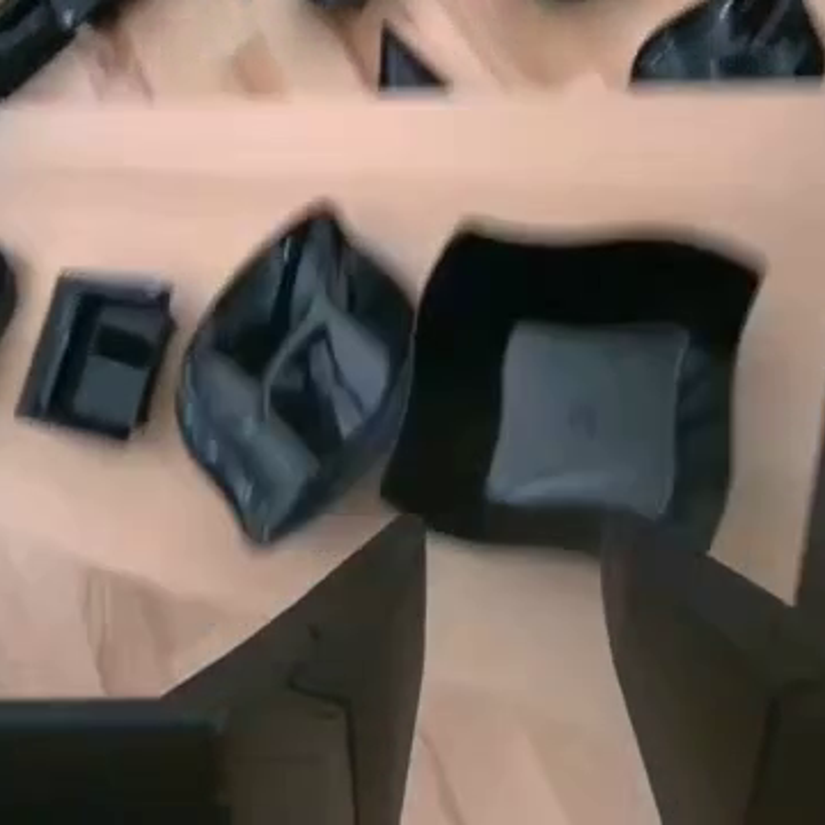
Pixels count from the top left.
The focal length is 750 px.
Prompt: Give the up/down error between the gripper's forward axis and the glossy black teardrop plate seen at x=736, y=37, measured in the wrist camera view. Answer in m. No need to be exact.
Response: 0.10 metres up

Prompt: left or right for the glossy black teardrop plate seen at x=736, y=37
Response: Right

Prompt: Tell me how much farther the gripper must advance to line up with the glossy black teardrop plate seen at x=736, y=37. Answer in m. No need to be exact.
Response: Approx. 0.31 metres

